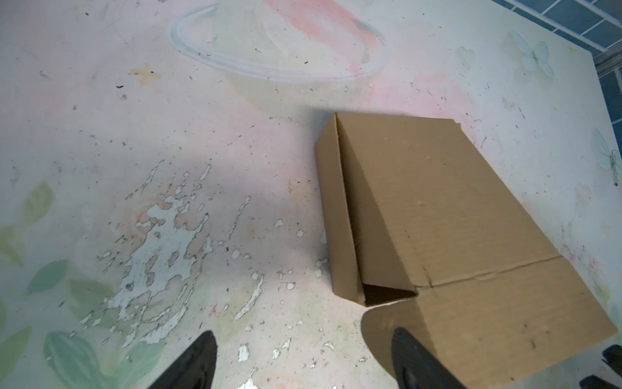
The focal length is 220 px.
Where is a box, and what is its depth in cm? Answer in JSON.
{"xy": [437, 242], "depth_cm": 14.8}
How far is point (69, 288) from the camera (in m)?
0.164
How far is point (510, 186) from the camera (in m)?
0.328
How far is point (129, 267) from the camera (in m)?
0.177
